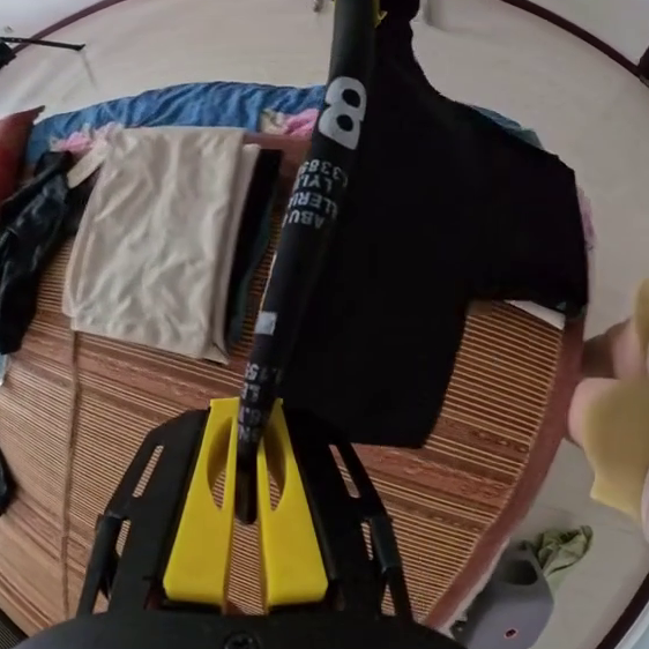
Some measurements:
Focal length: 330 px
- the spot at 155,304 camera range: 39.1 centimeters
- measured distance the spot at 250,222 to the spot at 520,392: 46.3 centimeters
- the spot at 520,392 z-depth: 44.0 centimeters
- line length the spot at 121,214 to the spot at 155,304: 14.1 centimeters
